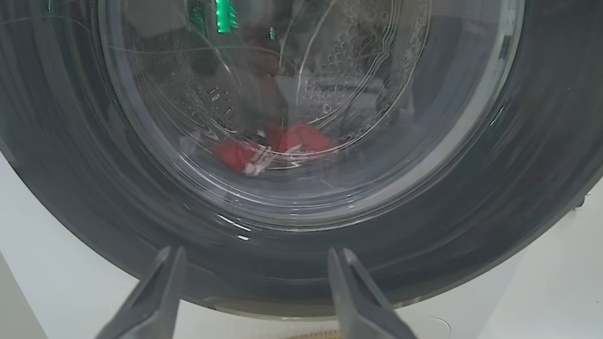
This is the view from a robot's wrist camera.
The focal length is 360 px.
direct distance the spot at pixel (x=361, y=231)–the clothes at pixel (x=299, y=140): 11.6 cm
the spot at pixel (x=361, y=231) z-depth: 32.1 cm
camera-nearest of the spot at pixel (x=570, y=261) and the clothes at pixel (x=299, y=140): the clothes at pixel (x=299, y=140)
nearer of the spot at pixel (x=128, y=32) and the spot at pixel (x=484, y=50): the spot at pixel (x=128, y=32)
